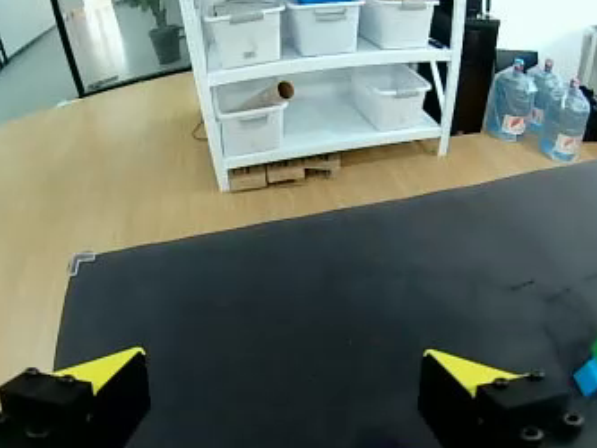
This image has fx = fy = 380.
Compute the depth of the spot at <117, 362> in camera coordinates. Answer in cm. Leave out the unit.

9

Compute the depth of the spot at <404, 337> in camera coordinates. Answer in cm. Leave out the unit.

36

Compute the depth of the spot at <250, 67> in camera coordinates. Answer in cm. Leave out the unit.

135

Compute the depth of the spot at <210, 341> in camera coordinates. Answer in cm. Leave out the unit.

36

Compute the depth of the spot at <443, 15> in camera coordinates. Answer in cm. Leave out the unit.

146

Compute the depth of the spot at <515, 137> in camera coordinates. Answer in cm. Leave out the unit.

191

From this vantage point, how far off is the spot at <429, 120>? Answer in cm. Leave out the unit.

179

